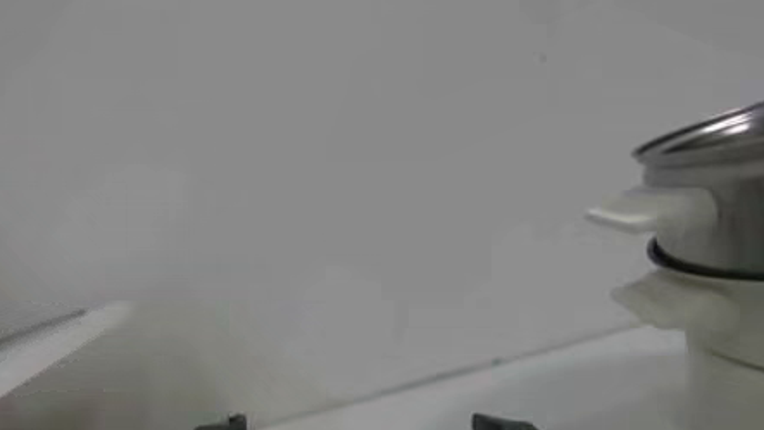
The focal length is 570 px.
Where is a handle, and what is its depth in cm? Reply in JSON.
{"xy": [676, 209], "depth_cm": 31.3}
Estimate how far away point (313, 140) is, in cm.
64.6
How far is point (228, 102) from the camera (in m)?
0.643
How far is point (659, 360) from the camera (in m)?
0.559
